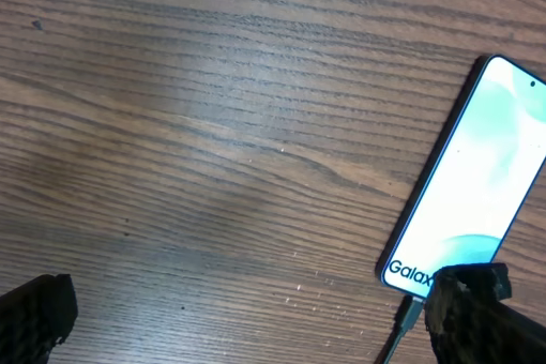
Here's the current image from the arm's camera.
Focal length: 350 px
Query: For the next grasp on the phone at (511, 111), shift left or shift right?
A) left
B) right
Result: B
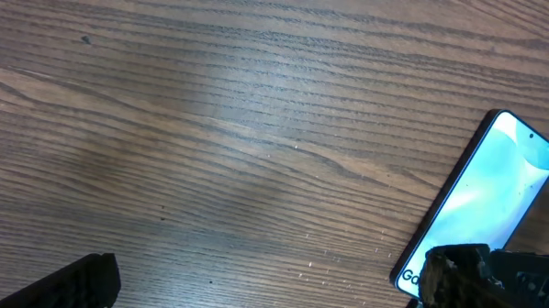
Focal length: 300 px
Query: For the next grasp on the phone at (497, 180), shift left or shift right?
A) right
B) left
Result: A
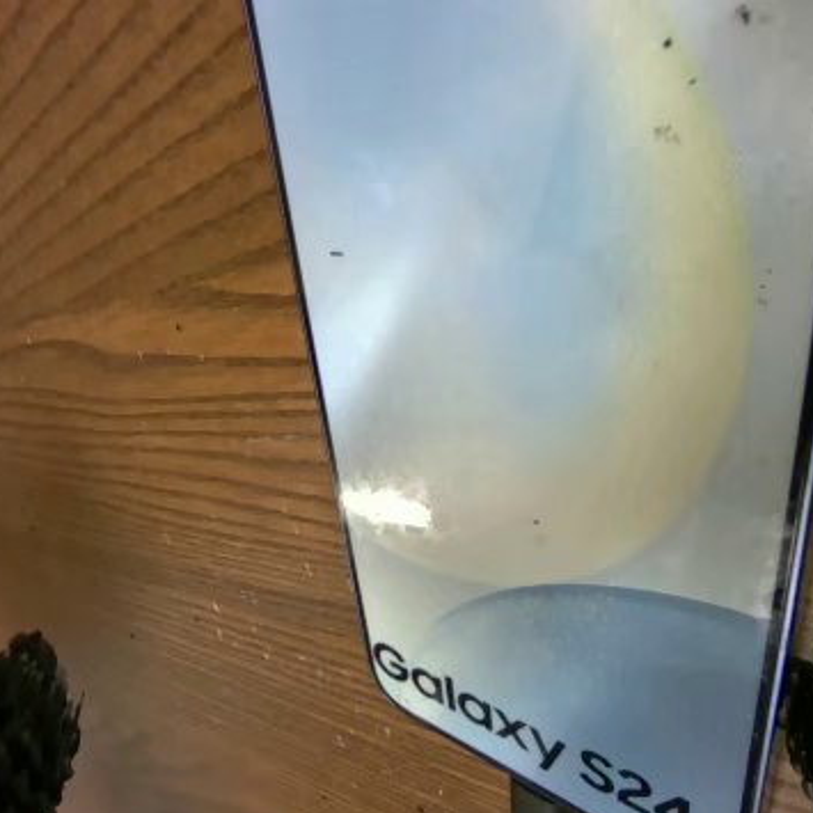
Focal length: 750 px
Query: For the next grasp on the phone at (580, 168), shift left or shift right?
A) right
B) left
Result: A
